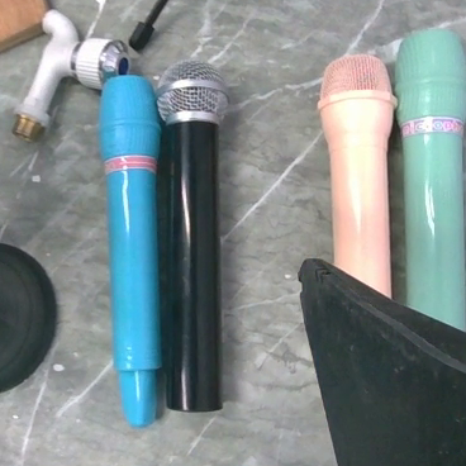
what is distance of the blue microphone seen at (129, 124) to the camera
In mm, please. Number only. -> 376
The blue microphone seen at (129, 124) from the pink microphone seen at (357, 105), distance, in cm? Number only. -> 14.8
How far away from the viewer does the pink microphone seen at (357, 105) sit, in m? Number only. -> 0.342
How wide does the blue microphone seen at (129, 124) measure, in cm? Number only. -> 3.2
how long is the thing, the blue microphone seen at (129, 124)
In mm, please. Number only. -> 232
